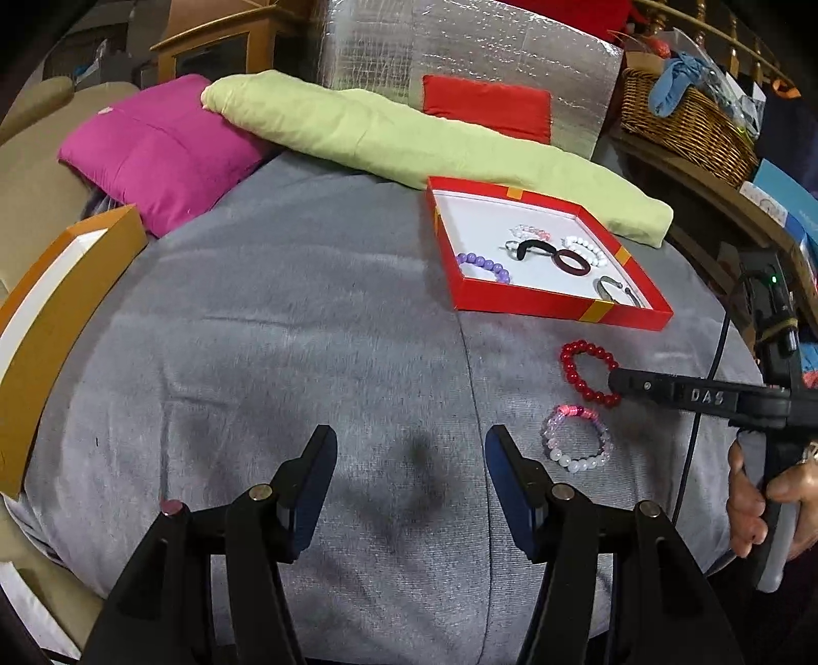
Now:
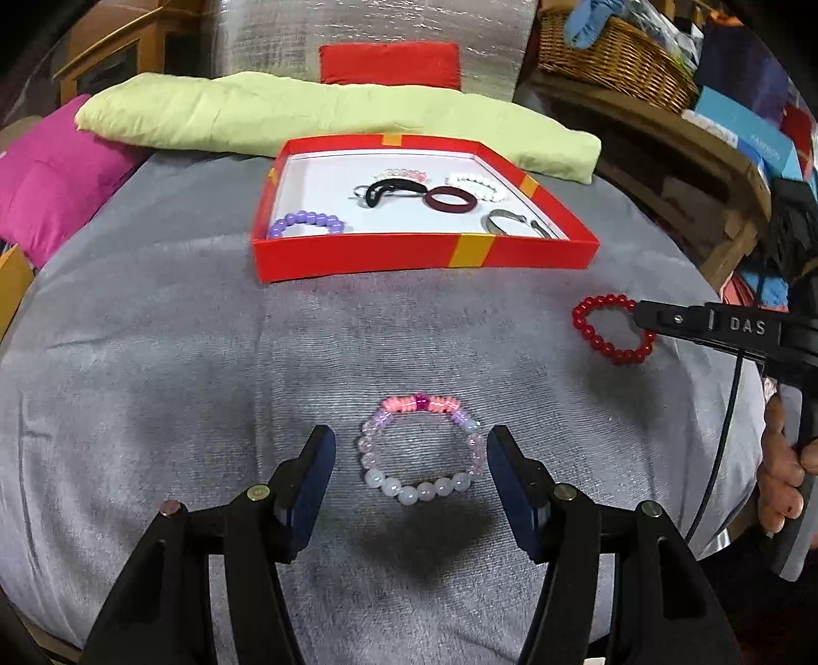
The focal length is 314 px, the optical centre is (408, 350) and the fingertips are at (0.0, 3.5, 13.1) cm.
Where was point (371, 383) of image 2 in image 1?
[548, 396]
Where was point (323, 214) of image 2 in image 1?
[490, 260]
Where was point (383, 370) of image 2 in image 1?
[552, 388]
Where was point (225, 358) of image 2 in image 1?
[443, 363]
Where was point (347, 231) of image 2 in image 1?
[512, 280]
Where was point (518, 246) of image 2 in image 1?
[622, 312]
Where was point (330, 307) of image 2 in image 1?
[512, 338]
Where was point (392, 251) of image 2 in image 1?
[547, 304]
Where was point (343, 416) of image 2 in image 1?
[533, 414]
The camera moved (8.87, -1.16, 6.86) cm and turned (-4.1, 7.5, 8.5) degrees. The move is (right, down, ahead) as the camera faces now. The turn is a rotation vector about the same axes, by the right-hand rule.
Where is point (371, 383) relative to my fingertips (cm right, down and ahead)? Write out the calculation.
Match in image 1: (548, 396)
Lens distortion: too large to triangulate
Depth ≈ 14.4 cm
Right of the camera = (x - centre x) · depth / focal length = (371 - 408) · 14.4 / 314 = -1.7 cm
Down from the camera = (y - centre y) · depth / focal length = (383 - 350) · 14.4 / 314 = 1.5 cm
Offset = (right, down, depth) - fingertips = (-1.7, 1.5, 14.4) - (0.0, 3.5, 13.1) = (-1.7, -2.0, 1.3) cm
Is that point where the fingertips would close? no
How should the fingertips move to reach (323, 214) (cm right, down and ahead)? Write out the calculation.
Match in image 1: (490, 260)
Lens distortion: too large to triangulate
Depth ≈ 21.4 cm
Right of the camera ≈ -6.4 cm
Down from the camera ≈ -10.2 cm
Offset = (right, down, depth) - fingertips = (-6.4, -10.2, 21.4) - (0.0, 3.5, 13.1) = (-6.4, -13.7, 8.3) cm
Is that point where the fingertips would close? no
